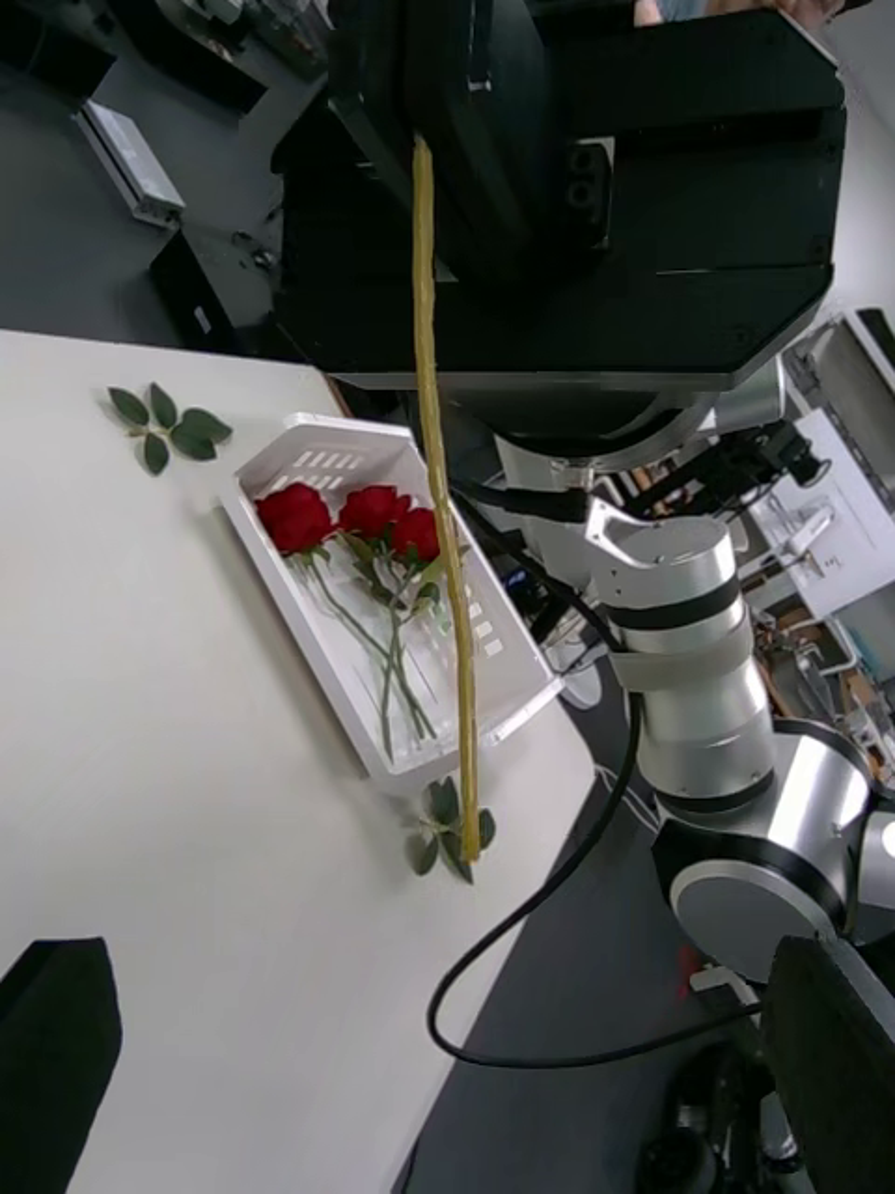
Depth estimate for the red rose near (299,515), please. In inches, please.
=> about 28.1 inches
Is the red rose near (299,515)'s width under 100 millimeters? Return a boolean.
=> true
